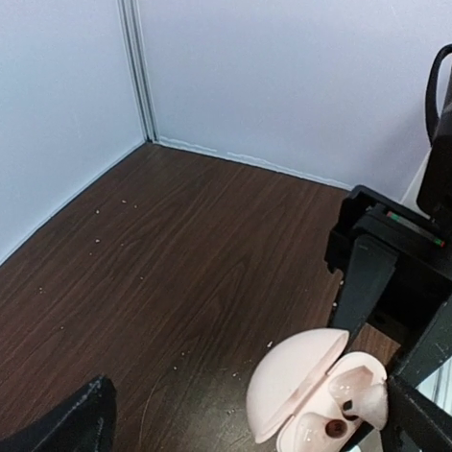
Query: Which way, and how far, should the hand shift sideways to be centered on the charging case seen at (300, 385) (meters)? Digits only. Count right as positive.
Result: 0.016
